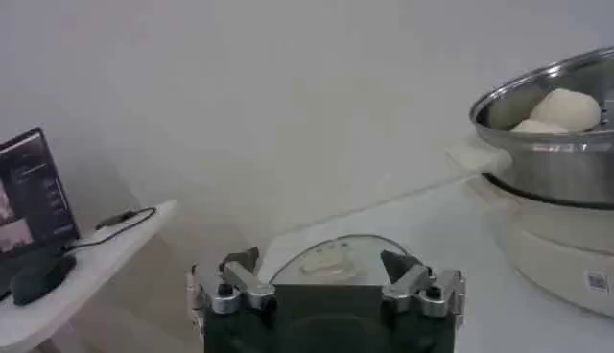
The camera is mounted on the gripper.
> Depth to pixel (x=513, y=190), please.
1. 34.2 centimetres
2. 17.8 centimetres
1
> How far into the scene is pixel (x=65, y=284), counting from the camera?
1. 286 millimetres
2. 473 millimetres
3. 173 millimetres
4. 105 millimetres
2
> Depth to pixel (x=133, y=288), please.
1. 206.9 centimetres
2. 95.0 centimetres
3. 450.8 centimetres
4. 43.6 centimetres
2
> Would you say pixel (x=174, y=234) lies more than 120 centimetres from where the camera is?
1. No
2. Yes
1
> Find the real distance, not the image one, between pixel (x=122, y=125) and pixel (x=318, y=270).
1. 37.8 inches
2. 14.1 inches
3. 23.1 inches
3
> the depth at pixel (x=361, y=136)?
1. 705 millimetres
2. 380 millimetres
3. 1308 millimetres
1
